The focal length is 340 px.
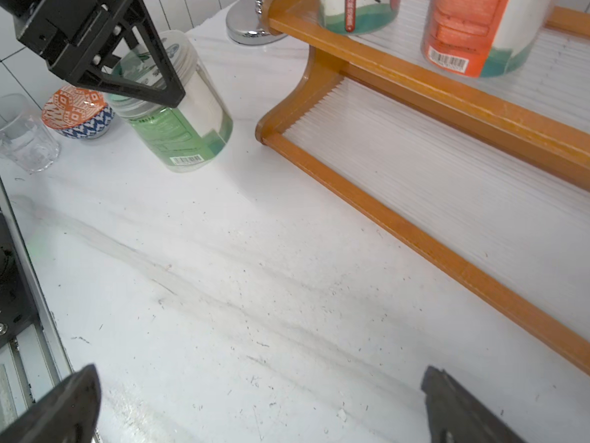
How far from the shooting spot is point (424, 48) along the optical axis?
0.296 meters

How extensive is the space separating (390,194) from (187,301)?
0.264 m

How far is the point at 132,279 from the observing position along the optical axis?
38.8cm

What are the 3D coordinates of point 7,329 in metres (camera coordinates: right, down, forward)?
(-0.330, 0.116, 0.358)

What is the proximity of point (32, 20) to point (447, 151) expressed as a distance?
17.12 inches

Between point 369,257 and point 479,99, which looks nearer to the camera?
point 479,99

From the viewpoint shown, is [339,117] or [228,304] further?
[339,117]

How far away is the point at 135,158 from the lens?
1.603ft

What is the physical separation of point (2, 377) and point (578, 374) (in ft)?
1.813

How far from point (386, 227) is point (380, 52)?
6.55 inches

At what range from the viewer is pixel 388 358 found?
1.081 ft

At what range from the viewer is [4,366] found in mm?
349

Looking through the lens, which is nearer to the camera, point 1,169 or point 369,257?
point 369,257

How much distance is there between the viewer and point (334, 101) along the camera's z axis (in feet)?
1.654

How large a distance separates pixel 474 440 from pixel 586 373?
314 millimetres

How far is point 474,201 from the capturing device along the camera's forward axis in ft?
1.320

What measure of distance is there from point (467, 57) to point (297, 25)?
6.45 inches

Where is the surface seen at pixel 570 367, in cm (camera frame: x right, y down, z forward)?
(22.8, 11.2, 31.7)

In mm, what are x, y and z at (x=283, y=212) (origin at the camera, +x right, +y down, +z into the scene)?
(-17, -11, 418)

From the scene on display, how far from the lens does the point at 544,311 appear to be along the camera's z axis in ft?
1.117

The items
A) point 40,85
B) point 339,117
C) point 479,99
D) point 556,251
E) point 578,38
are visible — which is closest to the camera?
point 479,99

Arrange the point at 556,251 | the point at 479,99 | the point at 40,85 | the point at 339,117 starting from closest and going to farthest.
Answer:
the point at 479,99, the point at 556,251, the point at 339,117, the point at 40,85

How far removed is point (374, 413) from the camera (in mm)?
310
